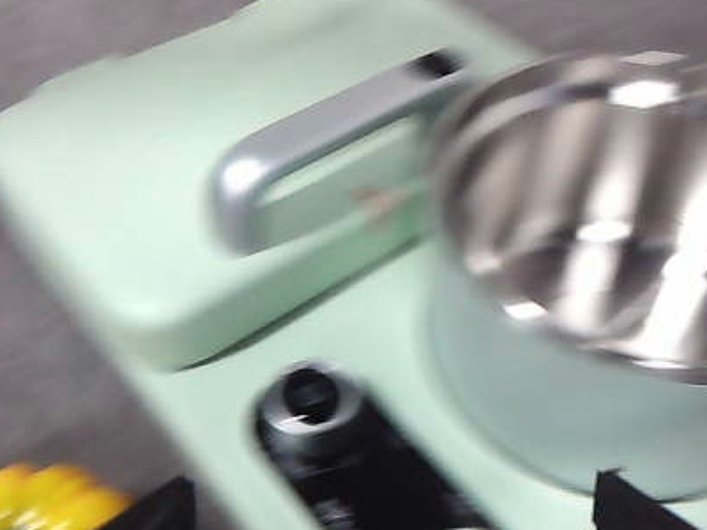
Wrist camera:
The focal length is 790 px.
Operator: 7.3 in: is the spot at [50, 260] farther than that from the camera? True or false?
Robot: true
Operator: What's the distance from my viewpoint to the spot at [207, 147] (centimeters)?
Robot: Roughly 36.7 cm from the viewpoint.
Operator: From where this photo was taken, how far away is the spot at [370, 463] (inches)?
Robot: 11.5 in.
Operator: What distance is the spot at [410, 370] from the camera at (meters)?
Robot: It's 0.324 m away.
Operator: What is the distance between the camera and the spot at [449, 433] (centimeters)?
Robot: About 30.4 cm from the camera.
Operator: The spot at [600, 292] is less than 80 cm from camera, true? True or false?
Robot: true
